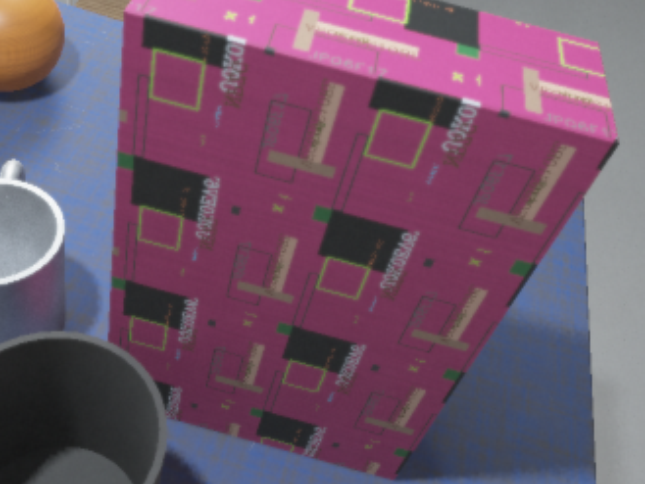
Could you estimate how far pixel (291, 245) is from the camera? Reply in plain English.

Maybe 290 millimeters.

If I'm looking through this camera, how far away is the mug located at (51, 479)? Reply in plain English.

Its depth is about 366 millimeters.

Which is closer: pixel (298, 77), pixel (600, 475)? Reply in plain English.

Looks like pixel (298, 77).

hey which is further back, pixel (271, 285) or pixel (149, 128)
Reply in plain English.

I'd go with pixel (271, 285).

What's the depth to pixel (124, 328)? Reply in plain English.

About 349 millimeters.

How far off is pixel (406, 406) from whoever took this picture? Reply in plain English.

The camera is 358 millimeters from pixel (406, 406).

